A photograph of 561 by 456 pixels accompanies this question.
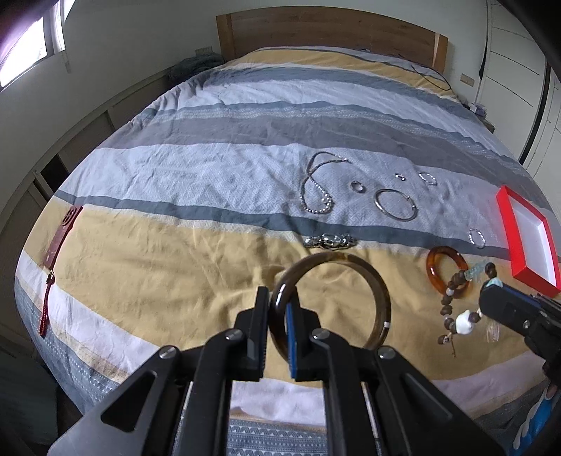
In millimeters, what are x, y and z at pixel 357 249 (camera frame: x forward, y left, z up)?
(243, -95, -15)

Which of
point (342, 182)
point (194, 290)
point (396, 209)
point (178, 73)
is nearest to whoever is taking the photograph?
point (194, 290)

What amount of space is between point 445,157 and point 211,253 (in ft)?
1.699

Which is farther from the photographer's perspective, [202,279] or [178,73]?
[178,73]

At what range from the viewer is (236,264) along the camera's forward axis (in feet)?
0.782

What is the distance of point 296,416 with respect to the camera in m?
0.141

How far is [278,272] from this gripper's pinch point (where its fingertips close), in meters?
0.101

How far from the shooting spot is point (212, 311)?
20.9 centimetres

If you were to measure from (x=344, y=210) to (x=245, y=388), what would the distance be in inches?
9.47

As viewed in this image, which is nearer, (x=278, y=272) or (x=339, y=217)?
(x=278, y=272)

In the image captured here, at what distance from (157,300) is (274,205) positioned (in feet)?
0.634

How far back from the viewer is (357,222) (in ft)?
0.871

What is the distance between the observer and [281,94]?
0.586 meters

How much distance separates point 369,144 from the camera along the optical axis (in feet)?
1.228

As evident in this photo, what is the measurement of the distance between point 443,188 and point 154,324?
489 mm

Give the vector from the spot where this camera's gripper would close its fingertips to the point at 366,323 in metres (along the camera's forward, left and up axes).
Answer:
(0.058, -0.088, -0.052)

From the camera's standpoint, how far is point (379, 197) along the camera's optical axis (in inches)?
11.43

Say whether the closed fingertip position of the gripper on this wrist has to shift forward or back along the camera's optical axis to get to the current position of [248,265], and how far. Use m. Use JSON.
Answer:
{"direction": "forward", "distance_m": 0.107}

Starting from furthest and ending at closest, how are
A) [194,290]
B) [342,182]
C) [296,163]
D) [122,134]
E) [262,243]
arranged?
[122,134], [296,163], [342,182], [262,243], [194,290]

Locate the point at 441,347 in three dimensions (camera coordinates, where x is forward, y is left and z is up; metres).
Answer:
(0.158, -0.176, -0.119)

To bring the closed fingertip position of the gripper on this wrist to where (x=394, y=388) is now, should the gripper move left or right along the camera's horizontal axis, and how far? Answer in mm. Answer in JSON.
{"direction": "right", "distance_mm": 35}

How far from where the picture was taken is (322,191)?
0.301 m

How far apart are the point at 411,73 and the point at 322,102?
105.7 centimetres

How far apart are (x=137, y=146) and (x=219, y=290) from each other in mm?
476

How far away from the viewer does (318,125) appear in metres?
0.431

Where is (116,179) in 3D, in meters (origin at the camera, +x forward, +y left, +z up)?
(0.354, 0.344, 0.122)

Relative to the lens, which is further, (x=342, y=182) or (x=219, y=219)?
(x=342, y=182)
